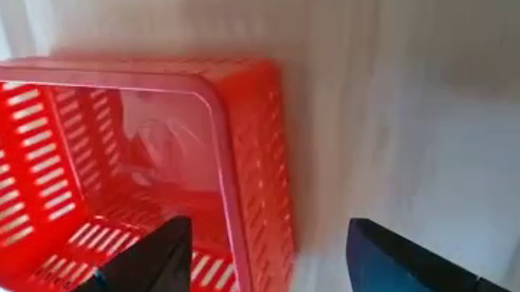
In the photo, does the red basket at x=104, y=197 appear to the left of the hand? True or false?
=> True.
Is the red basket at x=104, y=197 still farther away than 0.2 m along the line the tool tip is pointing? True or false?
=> False.
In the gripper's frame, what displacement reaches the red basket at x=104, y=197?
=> Left: 0.081 m, then down: 0.048 m, then forward: 0.128 m.
